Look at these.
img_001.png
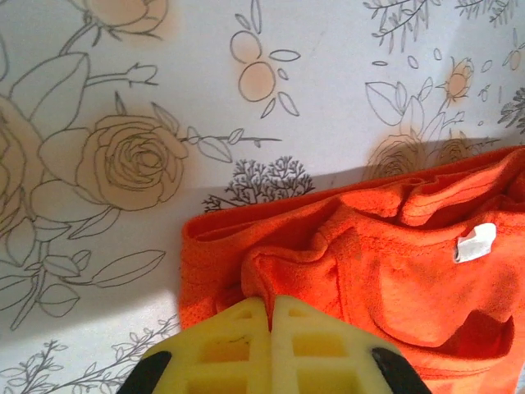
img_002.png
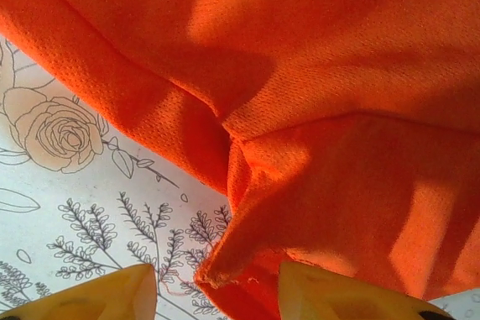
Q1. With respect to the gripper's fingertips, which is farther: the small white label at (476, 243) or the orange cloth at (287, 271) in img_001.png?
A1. small white label

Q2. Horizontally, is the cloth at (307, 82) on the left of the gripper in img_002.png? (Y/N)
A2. N.

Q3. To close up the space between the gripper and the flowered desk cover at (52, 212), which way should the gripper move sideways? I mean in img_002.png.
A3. left

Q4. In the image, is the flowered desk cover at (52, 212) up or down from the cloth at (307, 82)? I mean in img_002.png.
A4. down

